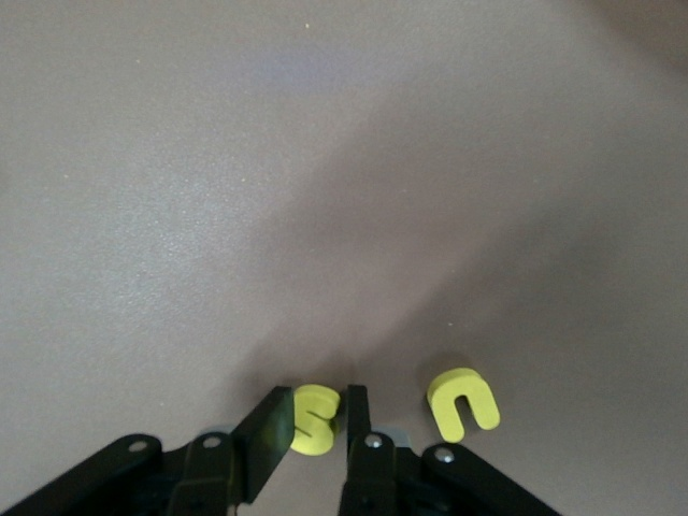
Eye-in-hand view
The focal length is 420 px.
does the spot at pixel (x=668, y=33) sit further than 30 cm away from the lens No
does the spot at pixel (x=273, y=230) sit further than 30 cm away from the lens No
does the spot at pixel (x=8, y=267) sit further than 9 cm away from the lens Yes
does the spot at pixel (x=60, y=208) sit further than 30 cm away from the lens No
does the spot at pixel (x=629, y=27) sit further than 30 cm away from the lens No
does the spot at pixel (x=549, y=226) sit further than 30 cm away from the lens No
